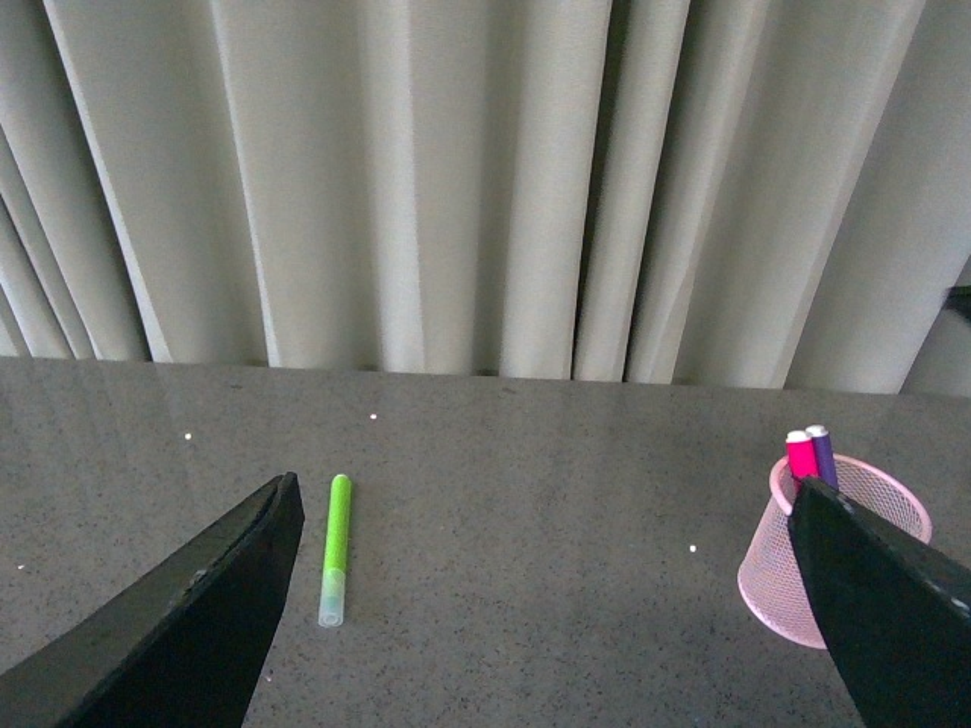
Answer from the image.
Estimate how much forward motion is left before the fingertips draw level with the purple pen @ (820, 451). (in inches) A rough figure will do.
9 inches
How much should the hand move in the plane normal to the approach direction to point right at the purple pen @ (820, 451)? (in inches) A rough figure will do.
8 inches to the right, then 6 inches down
